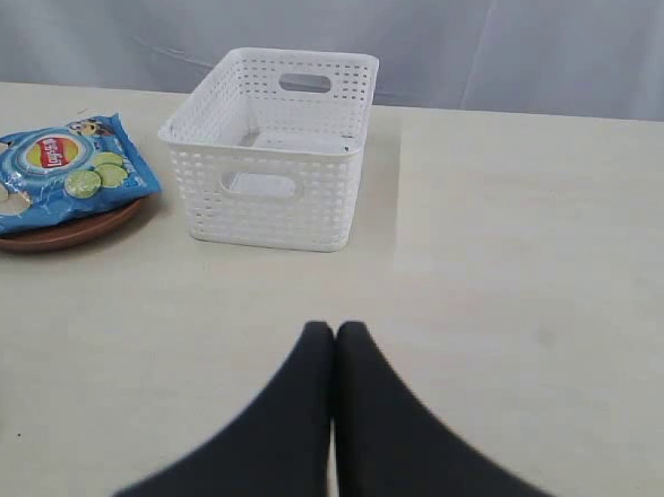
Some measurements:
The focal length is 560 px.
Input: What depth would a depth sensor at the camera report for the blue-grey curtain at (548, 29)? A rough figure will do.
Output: around 91 cm
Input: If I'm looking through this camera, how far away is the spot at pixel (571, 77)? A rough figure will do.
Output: around 95 cm
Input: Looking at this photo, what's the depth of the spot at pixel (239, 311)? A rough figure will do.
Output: around 38 cm
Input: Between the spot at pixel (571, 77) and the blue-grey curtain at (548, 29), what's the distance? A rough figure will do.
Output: around 10 cm
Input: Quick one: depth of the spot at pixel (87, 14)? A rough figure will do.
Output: around 98 cm
